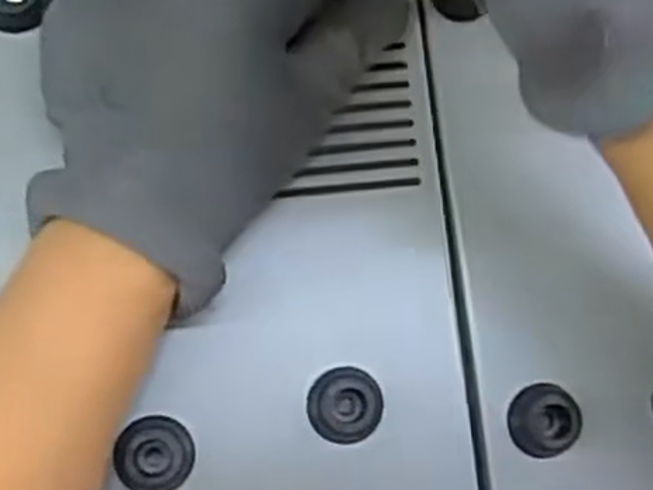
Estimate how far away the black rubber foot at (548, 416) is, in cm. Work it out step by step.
Edge pixels: (543, 382), (543, 459)
Physical span: about 2.6 cm
Span in pixels = 459 - 382 = 77 px
Focal length: about 1030 px
Distance = focal length * physical span / span in pixels = 1030 * 2.6 / 77 = 34.8 cm
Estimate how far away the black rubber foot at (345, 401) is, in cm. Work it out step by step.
Edge pixels: (345, 366), (345, 445)
Physical span: about 2.6 cm
Span in pixels = 445 - 366 = 79 px
Distance = focal length * physical span / span in pixels = 1030 * 2.6 / 79 = 33.9 cm
